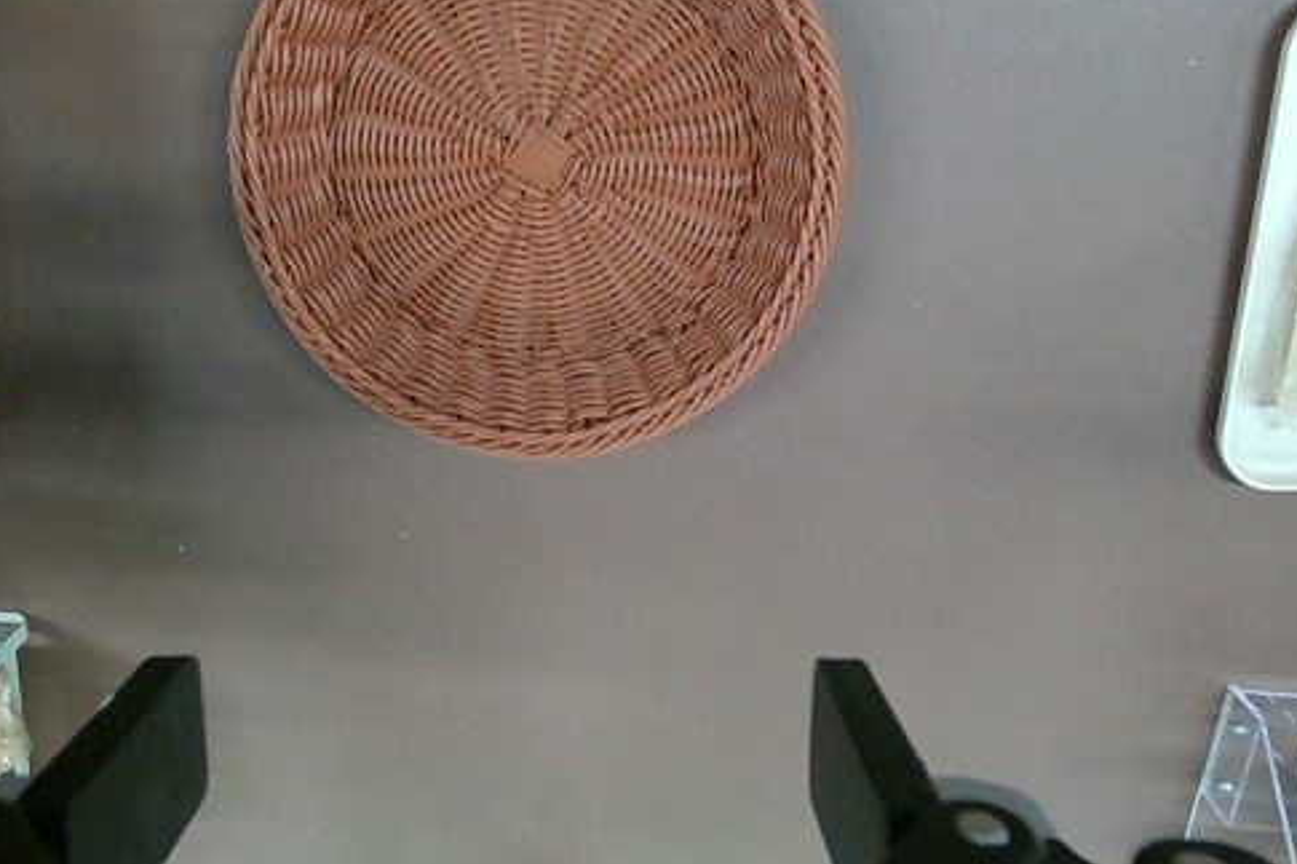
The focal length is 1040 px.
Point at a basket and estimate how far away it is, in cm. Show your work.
Pixel: (541, 127)
Edge pixels: (231, 145), (843, 145)
Span in pixels = 843 - 231 = 612 px
Physical span ≈ 29.0 cm
Distance = focal length × physical span / span in pixels = 1040 × 29.0 / 612 = 49.3 cm
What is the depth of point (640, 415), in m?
0.523
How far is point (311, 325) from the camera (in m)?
0.520
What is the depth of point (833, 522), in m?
0.594
